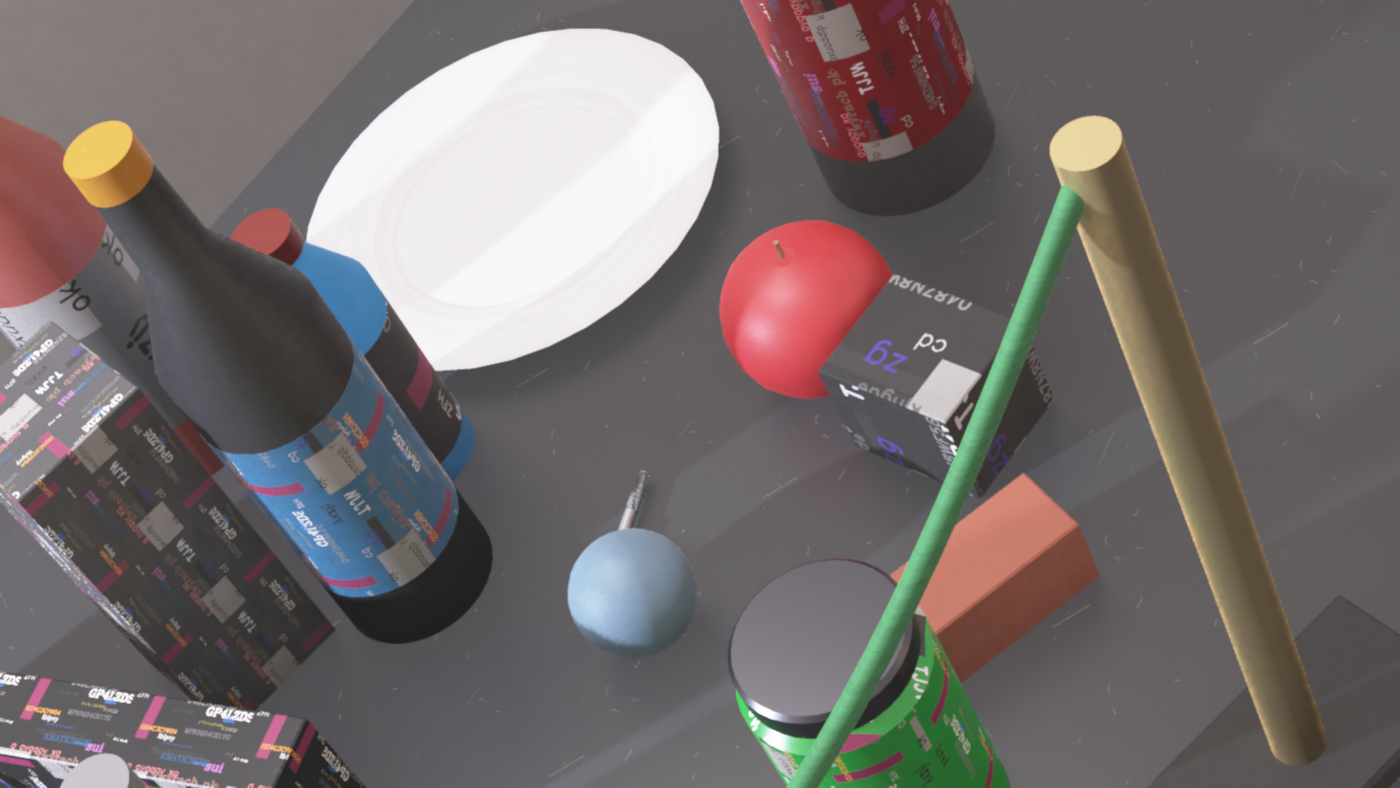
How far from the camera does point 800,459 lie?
1240 millimetres

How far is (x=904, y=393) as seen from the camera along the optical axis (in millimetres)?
1165

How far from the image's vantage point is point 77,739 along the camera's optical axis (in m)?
1.171

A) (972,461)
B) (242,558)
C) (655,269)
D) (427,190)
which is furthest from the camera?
(427,190)

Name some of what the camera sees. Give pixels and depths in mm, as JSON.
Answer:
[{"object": "box", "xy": [146, 527], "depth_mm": 1171}, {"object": "block", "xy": [1004, 574], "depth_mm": 1112}]

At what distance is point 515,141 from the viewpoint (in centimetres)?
143.6

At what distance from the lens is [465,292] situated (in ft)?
4.522

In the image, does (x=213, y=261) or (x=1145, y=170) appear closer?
(x=213, y=261)

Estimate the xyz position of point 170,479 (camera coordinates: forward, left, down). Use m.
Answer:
(1.169, 0.228, 0.037)

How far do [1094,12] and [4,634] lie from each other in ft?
2.044

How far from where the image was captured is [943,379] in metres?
1.163

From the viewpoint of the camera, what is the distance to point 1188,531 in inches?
44.95

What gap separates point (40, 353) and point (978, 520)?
40.8 cm

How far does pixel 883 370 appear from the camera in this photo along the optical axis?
46.36 inches

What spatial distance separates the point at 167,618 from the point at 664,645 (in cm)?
22.1

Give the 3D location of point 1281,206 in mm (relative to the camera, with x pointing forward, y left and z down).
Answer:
(1232, -264, -85)

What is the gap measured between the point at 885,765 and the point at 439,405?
0.367m

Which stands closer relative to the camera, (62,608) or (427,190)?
(62,608)
